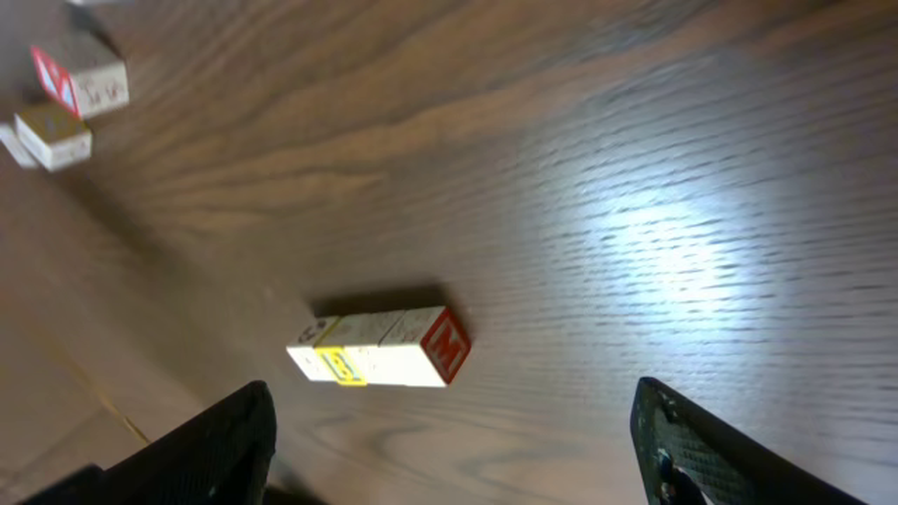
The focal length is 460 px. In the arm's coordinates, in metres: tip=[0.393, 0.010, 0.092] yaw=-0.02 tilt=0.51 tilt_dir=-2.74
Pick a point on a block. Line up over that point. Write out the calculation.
Block: at (82, 75)
Spot straight below the gripper: (571, 199)
Error right in the picture: about -0.263 m
Error up in the picture: about 0.018 m
Picture right, in the arm's axes = (cos(yaw), sin(yaw)) = (cos(-0.02), sin(-0.02)) = (1.000, -0.020)
Picture up, in the arm's axes = (-sin(yaw), cos(yaw)) = (0.020, 1.000)
Move = error right * picture right + error up * picture up = -0.263 * (1.000, -0.020) + 0.018 * (0.020, 1.000) = (-0.263, 0.023) m
Goal = tip + move = (0.393, 0.010) + (-0.263, 0.023) = (0.130, 0.033) m
Distance to move = sqrt((-0.263)^2 + 0.023^2) = 0.264 m
Lined up before the move (within 0.02 m)? 0.264 >= 0.02, so no
